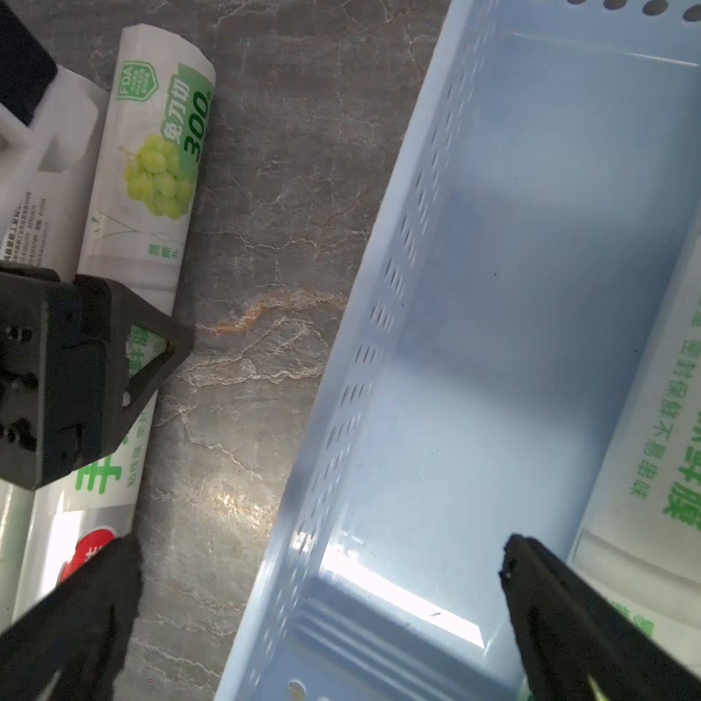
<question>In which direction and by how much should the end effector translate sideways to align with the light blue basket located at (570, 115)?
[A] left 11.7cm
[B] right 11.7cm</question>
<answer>B</answer>
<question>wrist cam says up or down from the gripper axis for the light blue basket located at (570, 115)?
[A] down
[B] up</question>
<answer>B</answer>
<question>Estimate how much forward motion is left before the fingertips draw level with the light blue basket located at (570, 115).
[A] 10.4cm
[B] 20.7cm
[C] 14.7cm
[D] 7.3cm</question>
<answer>C</answer>
